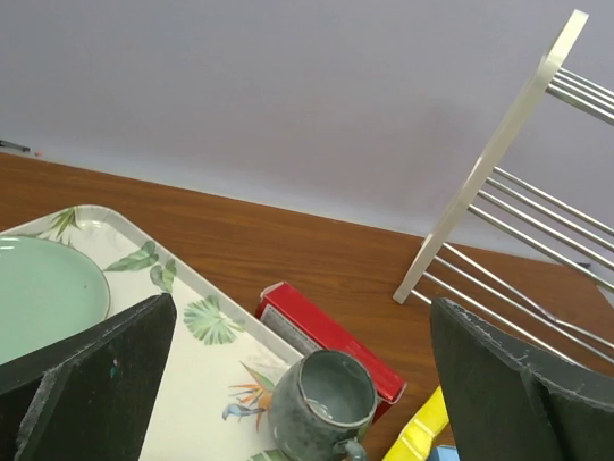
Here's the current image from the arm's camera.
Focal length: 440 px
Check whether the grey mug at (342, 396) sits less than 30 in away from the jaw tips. yep
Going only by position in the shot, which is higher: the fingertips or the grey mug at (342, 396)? the fingertips
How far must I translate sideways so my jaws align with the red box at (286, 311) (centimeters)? left: 3.5 cm
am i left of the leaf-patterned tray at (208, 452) nope
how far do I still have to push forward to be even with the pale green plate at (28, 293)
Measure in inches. 7.0 in
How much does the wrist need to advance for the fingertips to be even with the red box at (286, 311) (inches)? 7.8 in
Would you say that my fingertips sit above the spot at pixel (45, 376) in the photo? yep
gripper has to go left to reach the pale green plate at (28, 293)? yep
